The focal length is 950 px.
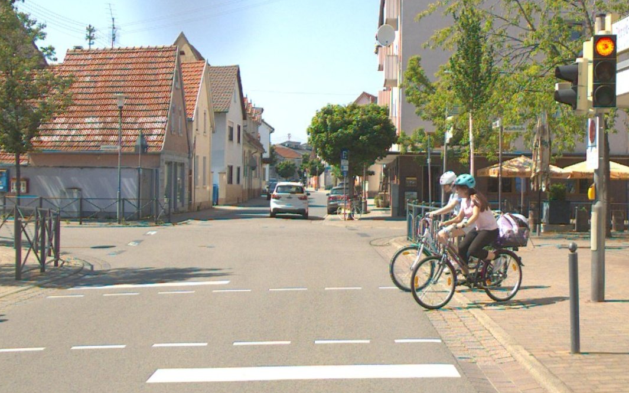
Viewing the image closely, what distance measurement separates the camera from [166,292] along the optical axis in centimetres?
1306

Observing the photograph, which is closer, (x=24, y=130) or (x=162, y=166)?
(x=24, y=130)

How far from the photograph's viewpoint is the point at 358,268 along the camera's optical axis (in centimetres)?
1640

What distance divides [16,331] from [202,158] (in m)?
43.2

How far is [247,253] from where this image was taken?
69.5 ft

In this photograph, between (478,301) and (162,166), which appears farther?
(162,166)

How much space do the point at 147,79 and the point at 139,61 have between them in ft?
4.86

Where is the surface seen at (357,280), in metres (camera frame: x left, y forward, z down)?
(-0.63, 14.15, 1.19)

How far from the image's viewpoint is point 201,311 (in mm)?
11094

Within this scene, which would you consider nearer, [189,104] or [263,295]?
[263,295]

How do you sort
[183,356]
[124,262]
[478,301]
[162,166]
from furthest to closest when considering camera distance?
1. [162,166]
2. [124,262]
3. [478,301]
4. [183,356]

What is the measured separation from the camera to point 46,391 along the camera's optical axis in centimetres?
712

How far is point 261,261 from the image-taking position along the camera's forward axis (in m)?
18.7

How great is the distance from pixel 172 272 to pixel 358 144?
25612 mm

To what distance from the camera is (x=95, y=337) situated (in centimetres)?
958

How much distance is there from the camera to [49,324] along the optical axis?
1048 cm

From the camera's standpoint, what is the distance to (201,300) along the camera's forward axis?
12.1m

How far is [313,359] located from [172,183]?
37.9m

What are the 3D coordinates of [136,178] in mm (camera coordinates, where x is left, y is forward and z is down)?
(7074, 38389, -678)

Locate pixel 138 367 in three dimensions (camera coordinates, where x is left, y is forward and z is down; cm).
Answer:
(143, 786, 133)

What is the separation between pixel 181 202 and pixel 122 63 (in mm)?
7136

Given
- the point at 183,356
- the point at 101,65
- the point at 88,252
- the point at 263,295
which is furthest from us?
the point at 101,65

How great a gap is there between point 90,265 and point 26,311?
8.07m
